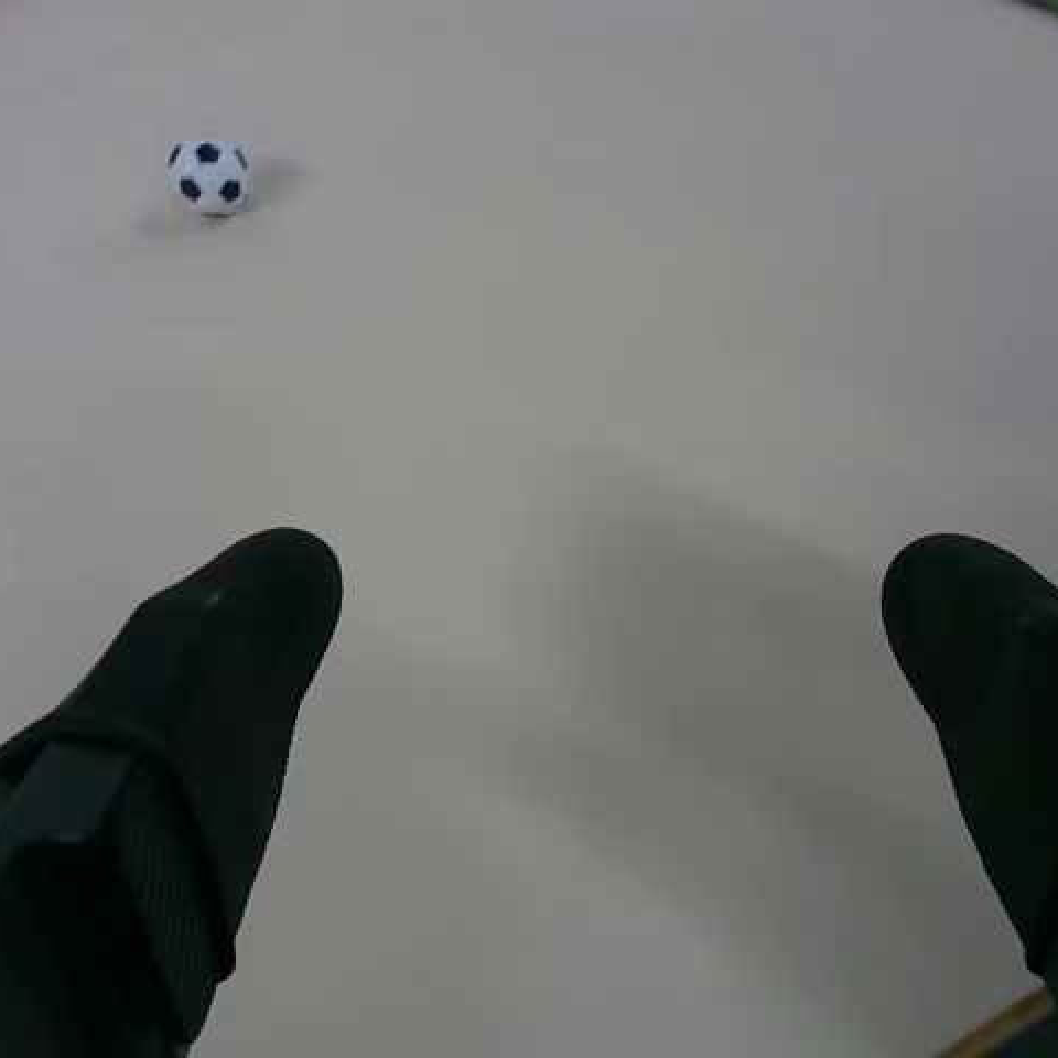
The distance from the camera to the soccer ball is 28 cm.
